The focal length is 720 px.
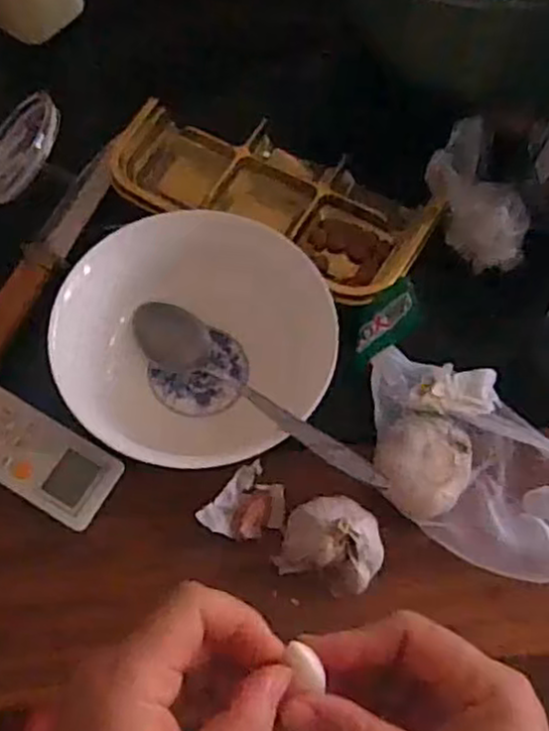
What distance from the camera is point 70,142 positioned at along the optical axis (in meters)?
0.69

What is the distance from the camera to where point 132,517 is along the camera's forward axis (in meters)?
0.41

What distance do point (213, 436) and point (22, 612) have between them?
5.77 inches

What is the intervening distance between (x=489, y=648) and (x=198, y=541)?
16.8 centimetres

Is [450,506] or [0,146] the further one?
[0,146]

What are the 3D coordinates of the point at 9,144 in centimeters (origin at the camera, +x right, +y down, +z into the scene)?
(-18.8, -15.7, 50.1)

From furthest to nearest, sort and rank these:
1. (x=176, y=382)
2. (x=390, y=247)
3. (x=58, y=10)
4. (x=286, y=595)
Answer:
1. (x=58, y=10)
2. (x=390, y=247)
3. (x=176, y=382)
4. (x=286, y=595)

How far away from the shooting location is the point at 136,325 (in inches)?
17.71

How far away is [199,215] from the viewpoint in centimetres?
44.9

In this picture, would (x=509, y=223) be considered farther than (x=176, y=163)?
No

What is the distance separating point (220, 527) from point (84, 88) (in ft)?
1.55

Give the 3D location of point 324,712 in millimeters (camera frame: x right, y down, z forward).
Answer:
(18, 131, 272)

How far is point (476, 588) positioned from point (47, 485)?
0.25 m

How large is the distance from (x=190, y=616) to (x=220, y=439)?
0.17 meters

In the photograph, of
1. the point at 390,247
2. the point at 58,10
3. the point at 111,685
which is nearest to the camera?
the point at 111,685

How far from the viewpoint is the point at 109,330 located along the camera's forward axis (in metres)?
0.43

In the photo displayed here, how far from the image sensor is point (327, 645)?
0.943 feet

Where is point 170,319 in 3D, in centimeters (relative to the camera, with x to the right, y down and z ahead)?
(-6.6, -2.9, 45.5)

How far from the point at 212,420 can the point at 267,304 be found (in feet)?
0.27

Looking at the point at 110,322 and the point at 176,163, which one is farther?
the point at 176,163

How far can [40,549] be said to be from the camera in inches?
15.85

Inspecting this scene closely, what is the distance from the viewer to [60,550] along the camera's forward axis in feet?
1.32

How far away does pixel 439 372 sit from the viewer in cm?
40.5
